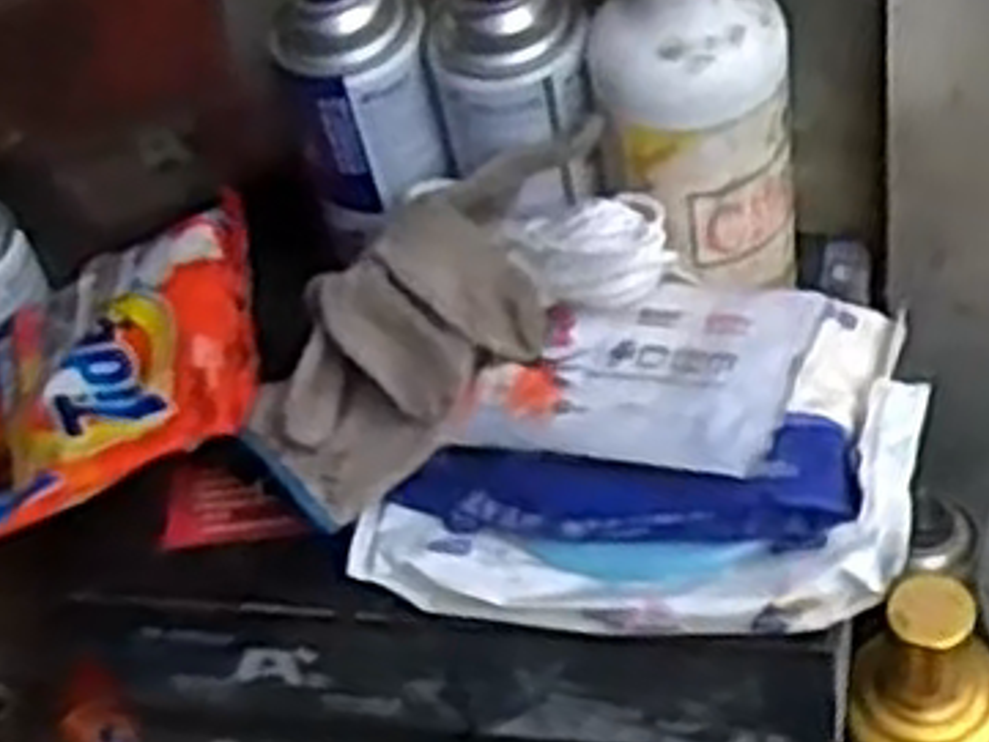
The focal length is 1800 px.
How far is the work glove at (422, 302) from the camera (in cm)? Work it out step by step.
Opposite edges: (250, 447), (599, 132)
Physical size ≈ 17.3 cm
Size in pixels = √((599 - 250)² + (447 - 132)²) = 470 px
Distance = focal length · physical size / size in pixels = 1800 · 17.3 / 470 = 66.3 cm
